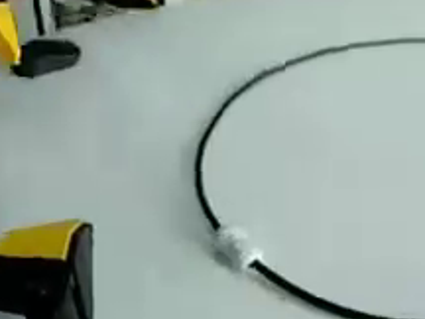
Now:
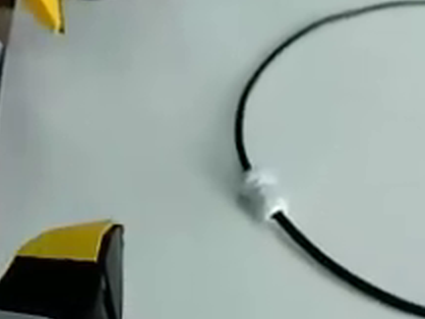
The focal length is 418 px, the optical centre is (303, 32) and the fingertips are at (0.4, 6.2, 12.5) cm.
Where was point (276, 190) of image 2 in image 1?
[249, 242]
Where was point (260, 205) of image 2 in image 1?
[236, 257]
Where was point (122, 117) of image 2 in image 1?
[87, 186]
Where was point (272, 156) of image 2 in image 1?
[238, 210]
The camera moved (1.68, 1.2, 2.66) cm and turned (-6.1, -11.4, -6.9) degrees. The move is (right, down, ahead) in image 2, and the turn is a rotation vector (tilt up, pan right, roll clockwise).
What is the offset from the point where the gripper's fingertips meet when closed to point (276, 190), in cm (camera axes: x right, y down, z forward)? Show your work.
Same point in image 1: (249, 242)
Lens distortion: too large to triangulate
Depth by eye ≈ 23.8 cm
Right of the camera ≈ -1.6 cm
Down from the camera ≈ 9.5 cm
Offset = (right, down, depth) − fingertips = (-1.6, 9.5, 23.8) − (0.4, 6.2, 12.5) = (-2.0, 3.3, 11.3) cm
Would the fingertips close on that exact spot? no
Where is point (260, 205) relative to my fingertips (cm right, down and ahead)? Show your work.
Same point in image 1: (236, 257)
Lens distortion: too large to triangulate
Depth by eye ≈ 22.8 cm
Right of the camera ≈ -2.5 cm
Down from the camera ≈ 10.1 cm
Offset = (right, down, depth) − fingertips = (-2.5, 10.1, 22.8) − (0.4, 6.2, 12.5) = (-2.9, 3.9, 10.3) cm
Would the fingertips close on that exact spot? no
